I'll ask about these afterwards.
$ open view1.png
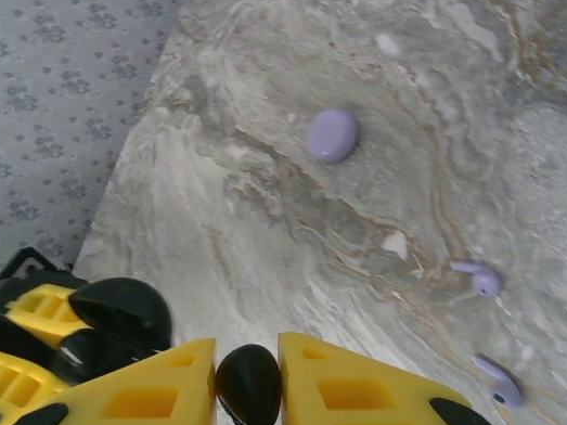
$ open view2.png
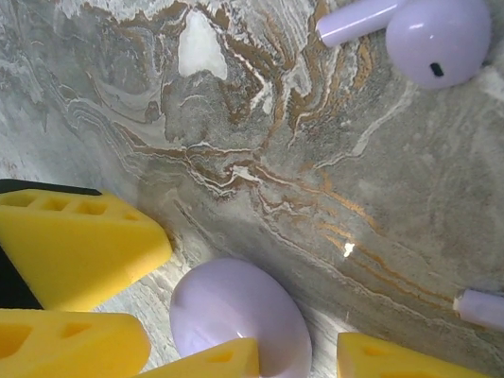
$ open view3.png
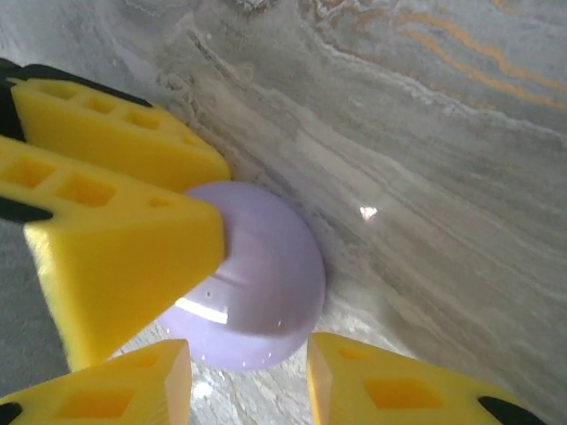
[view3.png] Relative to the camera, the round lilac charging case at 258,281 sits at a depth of 3.8 inches.
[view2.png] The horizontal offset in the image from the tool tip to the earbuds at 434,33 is 0.8 inches to the right.
